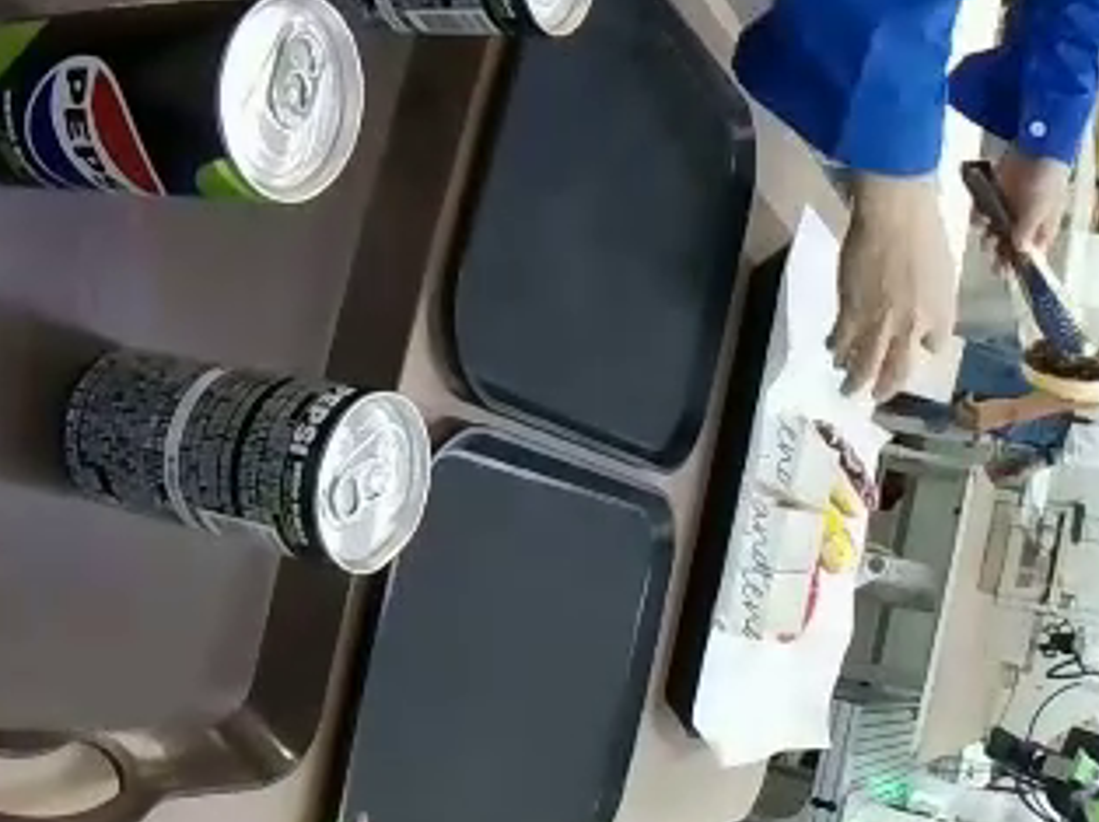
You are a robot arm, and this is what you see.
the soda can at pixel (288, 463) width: 0.045 meters
